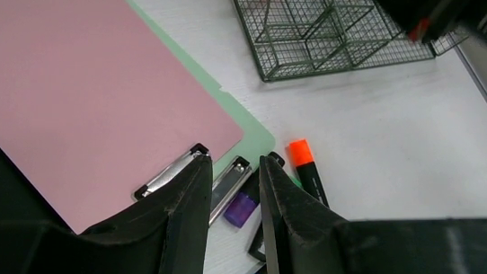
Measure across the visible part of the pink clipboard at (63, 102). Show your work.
Actual size ≈ 21.6 cm
Edge pixels: (6, 153), (148, 29)
Apparent size = sqrt((148 - 6)^2 + (153 - 29)^2) = 189 px
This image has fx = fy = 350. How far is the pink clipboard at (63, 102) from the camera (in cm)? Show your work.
Distance from the camera = focal length * actual size / apparent size = 350 * 21.6 / 189 = 40.0 cm
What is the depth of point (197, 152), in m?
0.408
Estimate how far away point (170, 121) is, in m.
0.414
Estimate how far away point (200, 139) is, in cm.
42.1
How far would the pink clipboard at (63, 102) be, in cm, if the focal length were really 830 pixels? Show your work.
Distance from the camera = focal length * actual size / apparent size = 830 * 21.6 / 189 = 94.9 cm
